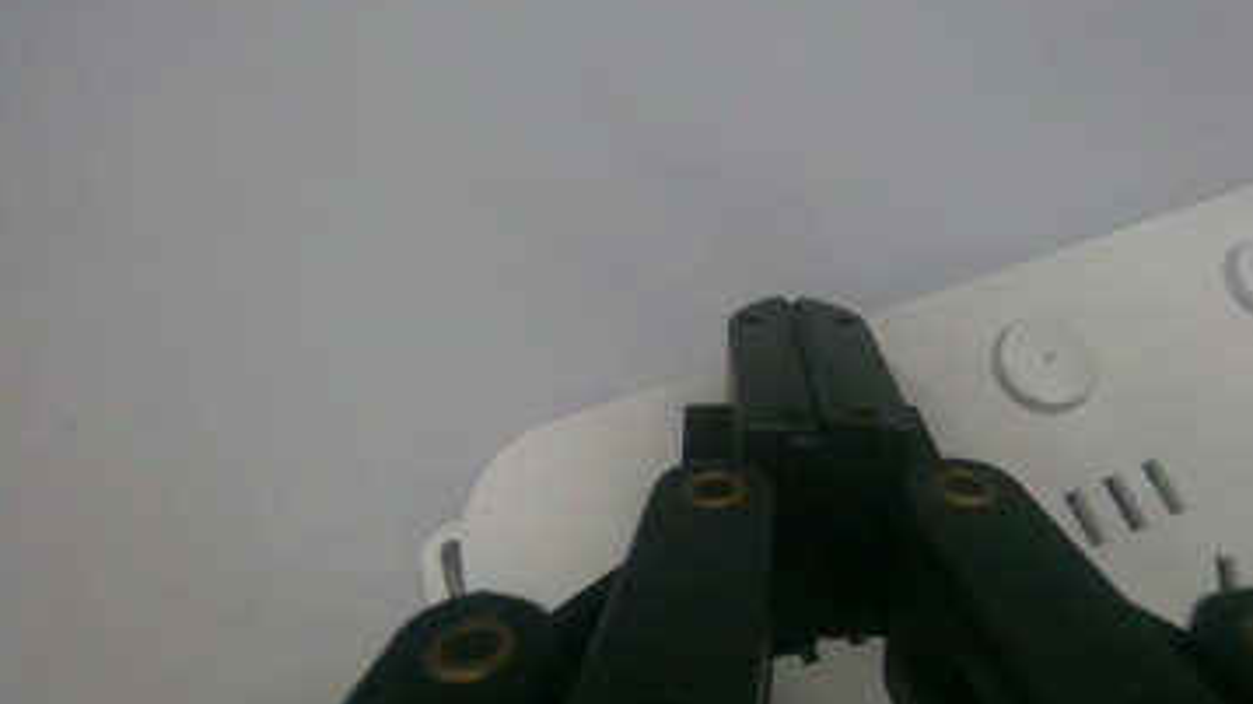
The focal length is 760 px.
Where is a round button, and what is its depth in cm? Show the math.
Pixel: (1044, 359)
Edges: (999, 366), (1093, 366)
Span in pixels = 1093 − 999 = 94 px
True span ≈ 1.4 cm
Depth = focal length × true span / span in pixels = 760 × 1.4 / 94 = 11.3 cm
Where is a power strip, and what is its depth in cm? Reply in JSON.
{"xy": [1195, 369], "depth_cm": 11.2}
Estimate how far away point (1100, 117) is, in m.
0.171
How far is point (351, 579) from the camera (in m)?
0.128
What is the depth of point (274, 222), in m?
0.158
